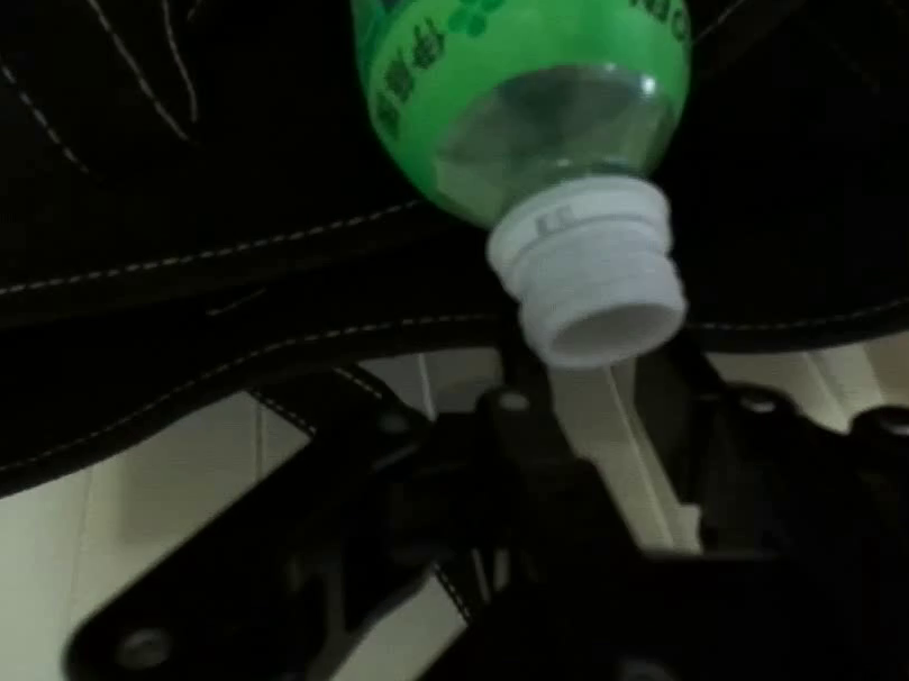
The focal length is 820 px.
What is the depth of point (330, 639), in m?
0.10
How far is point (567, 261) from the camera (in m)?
0.13
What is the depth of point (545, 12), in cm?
13.4
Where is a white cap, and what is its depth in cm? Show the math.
Position in the image: (599, 270)
Endpoints: (558, 187), (631, 359)
Size in pixels = sqrt((631 - 558)^2 + (359 - 187)^2) = 187 px
True size ≈ 3.1 cm
Distance from the camera = focal length * true size / size in pixels = 820 * 3.1 / 187 = 13.6 cm
